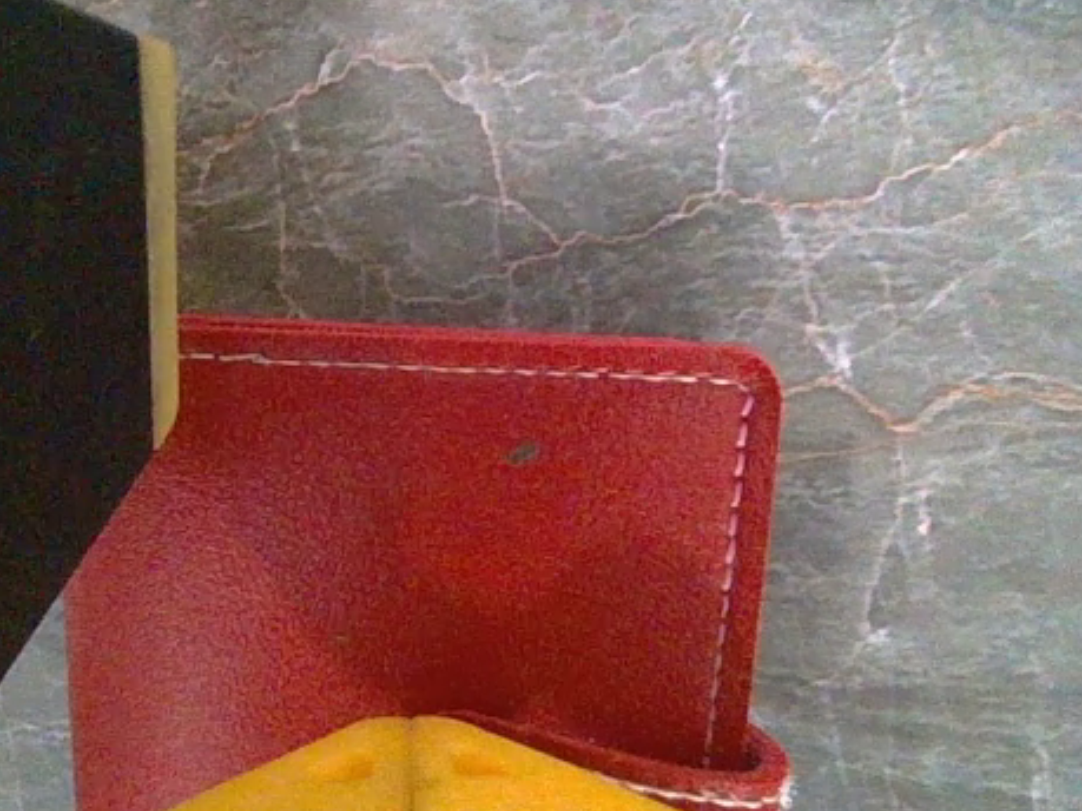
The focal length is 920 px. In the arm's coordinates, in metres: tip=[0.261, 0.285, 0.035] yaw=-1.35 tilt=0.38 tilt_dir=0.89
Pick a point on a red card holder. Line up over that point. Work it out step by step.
Red card holder: pixel (500, 529)
Spot straight below the gripper: (438, 714)
Offset right in the image ~ 0.006 m
Offset up in the image ~ 0.022 m
Image right, in the arm's axes = (cos(yaw), sin(yaw)) = (cos(-1.35), sin(-1.35)) = (0.219, -0.976)
Image up, in the arm's axes = (-sin(yaw), cos(yaw)) = (0.976, 0.219)
Move = offset right * image right + offset up * image up = 0.006 * (0.219, -0.976) + 0.022 * (0.976, 0.219) = (0.023, -0.001) m
Target = tip + move = (0.261, 0.285) + (0.023, -0.001) = (0.284, 0.284) m
Distance to move = sqrt(0.023**2 + (-0.001)**2) = 0.023 m
Lined up to begin with (within 0.02 m)? 0.023 >= 0.02, so no
